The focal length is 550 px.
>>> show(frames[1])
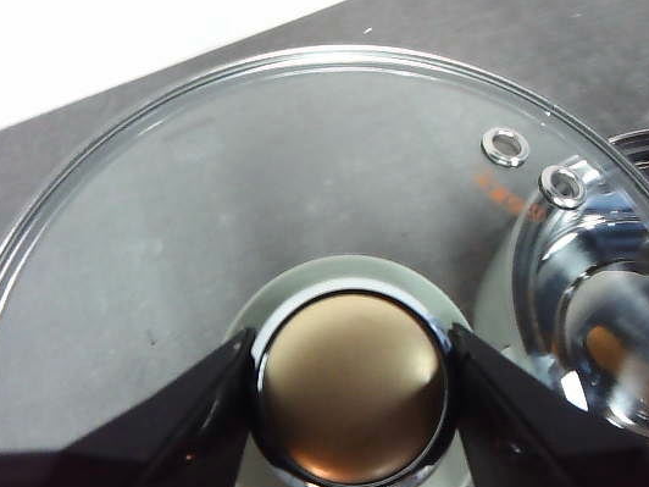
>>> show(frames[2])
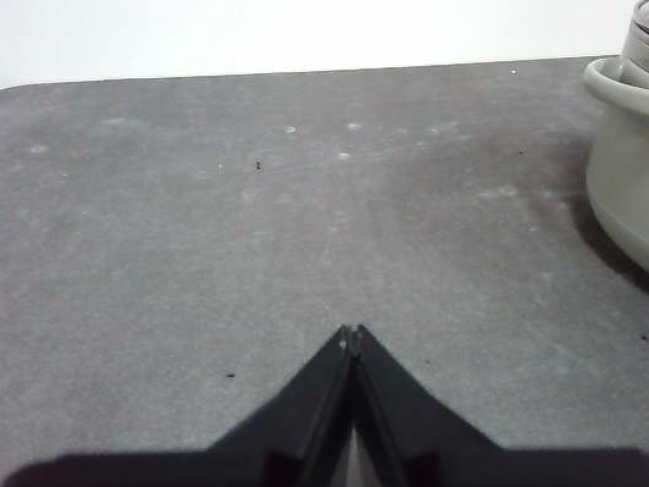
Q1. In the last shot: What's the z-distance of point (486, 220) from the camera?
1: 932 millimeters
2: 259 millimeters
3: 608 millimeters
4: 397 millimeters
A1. 4

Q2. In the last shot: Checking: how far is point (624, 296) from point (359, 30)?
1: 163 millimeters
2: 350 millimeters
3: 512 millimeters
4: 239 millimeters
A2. 3

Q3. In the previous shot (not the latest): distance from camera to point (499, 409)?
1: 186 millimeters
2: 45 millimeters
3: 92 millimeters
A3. 3

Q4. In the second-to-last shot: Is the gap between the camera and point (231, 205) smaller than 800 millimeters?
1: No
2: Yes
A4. 2

